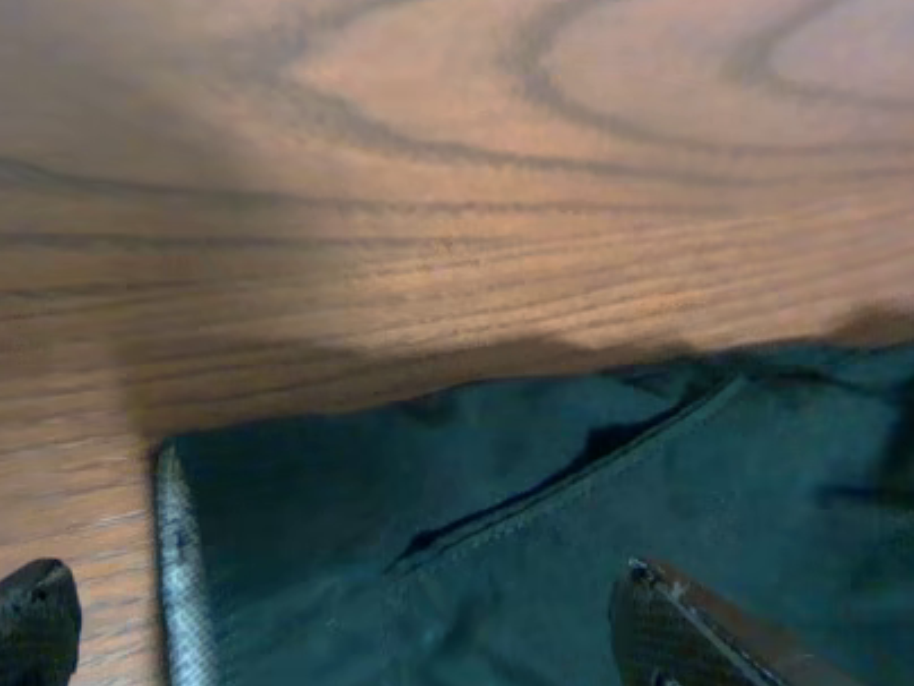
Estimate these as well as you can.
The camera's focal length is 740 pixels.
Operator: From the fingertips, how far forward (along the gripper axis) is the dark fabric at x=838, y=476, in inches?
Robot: 4.7 inches
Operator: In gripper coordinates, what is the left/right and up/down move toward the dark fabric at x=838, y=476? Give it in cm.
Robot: 15.7 centimetres to the right, 7.0 centimetres down
